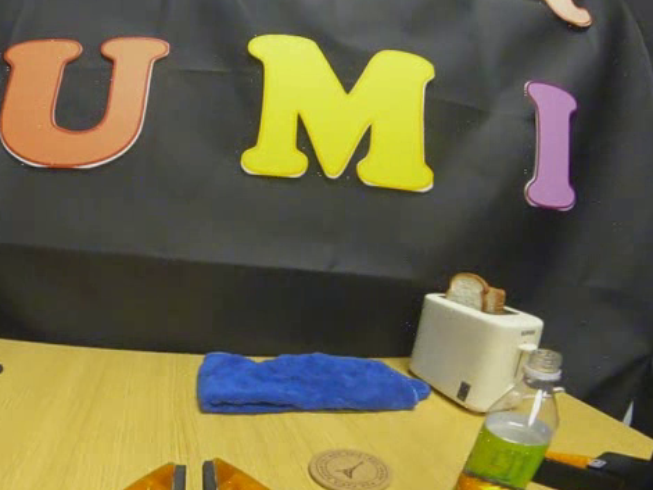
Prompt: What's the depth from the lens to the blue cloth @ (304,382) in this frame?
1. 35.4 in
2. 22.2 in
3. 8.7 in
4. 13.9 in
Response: 2. 22.2 in

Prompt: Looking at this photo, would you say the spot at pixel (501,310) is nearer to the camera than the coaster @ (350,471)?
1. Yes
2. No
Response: 2. No

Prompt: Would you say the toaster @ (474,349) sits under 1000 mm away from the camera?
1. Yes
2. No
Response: 1. Yes

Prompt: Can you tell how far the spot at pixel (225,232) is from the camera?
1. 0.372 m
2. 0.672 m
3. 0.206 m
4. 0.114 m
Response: 2. 0.672 m

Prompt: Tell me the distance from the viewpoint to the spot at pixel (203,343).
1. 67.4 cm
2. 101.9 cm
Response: 1. 67.4 cm

